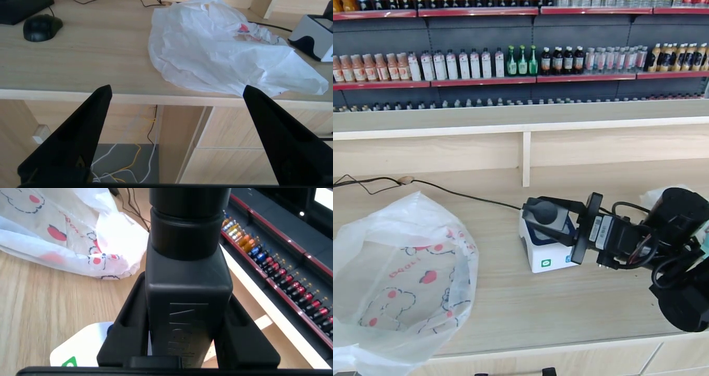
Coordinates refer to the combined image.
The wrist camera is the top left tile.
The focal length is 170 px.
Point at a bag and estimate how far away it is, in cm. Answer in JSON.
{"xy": [224, 47], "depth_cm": 21.1}
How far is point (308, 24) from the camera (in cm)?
42.2
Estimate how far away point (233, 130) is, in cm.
35.3
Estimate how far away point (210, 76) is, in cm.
27.9
